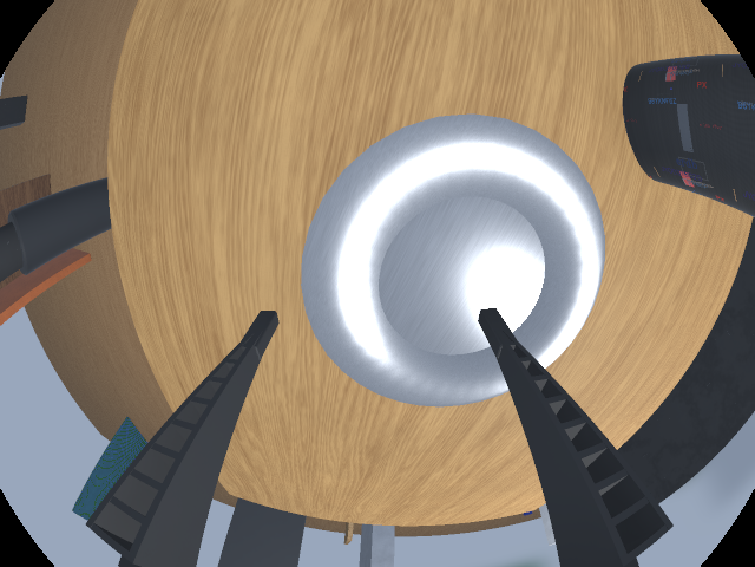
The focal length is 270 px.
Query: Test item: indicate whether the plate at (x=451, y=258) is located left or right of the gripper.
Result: right
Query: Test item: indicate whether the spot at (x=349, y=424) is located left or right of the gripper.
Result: left
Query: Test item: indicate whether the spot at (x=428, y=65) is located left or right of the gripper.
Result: right
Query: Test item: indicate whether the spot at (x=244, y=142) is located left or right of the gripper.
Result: left
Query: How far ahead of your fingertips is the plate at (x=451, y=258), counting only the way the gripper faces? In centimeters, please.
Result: 1 cm
